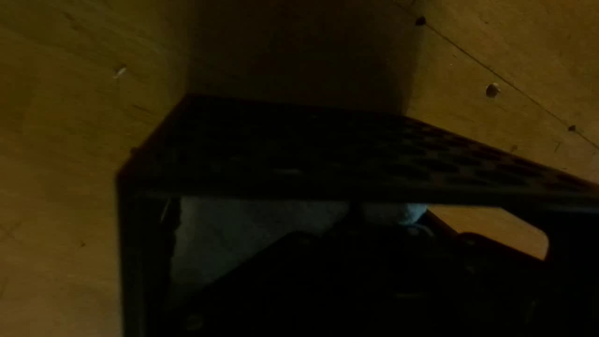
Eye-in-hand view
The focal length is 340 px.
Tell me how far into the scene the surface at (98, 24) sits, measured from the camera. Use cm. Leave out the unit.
16.9
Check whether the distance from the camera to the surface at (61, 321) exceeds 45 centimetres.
No.
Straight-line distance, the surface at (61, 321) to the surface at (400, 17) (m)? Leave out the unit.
0.279
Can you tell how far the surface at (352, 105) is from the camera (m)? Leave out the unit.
0.209
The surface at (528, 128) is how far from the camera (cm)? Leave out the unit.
24.1
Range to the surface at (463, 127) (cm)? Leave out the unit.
23.0
